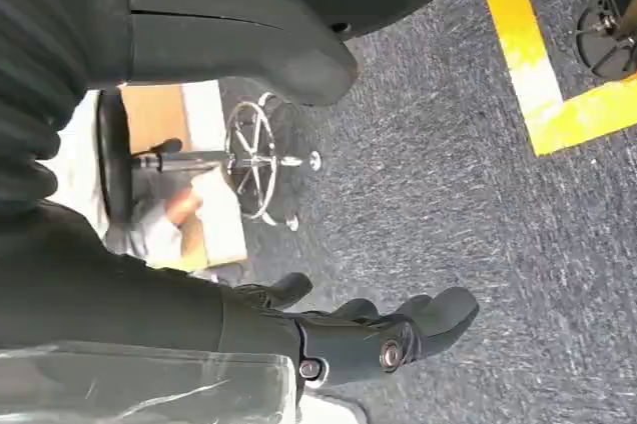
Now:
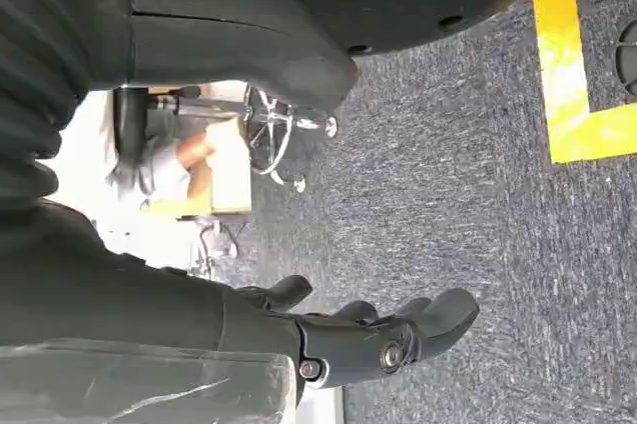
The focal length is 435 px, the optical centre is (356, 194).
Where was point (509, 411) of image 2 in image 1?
[541, 414]
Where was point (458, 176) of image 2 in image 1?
[447, 186]
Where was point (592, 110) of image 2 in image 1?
[565, 98]
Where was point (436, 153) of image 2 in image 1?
[422, 167]
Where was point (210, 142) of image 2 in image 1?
[197, 194]
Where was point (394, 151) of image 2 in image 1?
[380, 173]
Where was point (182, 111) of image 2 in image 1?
[166, 167]
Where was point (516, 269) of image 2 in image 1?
[521, 267]
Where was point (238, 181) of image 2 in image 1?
[230, 232]
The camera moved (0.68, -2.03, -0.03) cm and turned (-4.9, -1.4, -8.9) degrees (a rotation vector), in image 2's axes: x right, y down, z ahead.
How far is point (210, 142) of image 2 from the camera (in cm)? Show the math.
In image 1: (197, 194)
Lens distortion: small
Without the rotation = (197, 194) rotated by (4.9, 1.4, 8.9) degrees = (213, 133)
Parallax in y = 133 - 142 = -9 px, too small to triangulate
Depth by eye ≈ 108.2 cm
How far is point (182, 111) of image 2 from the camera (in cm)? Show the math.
In image 1: (166, 167)
Lens distortion: small
Without the rotation = (166, 167) rotated by (4.9, 1.4, 8.9) degrees = (186, 102)
Parallax in y = 102 - 111 = -9 px, too small to triangulate
Depth by eye ≈ 100.9 cm
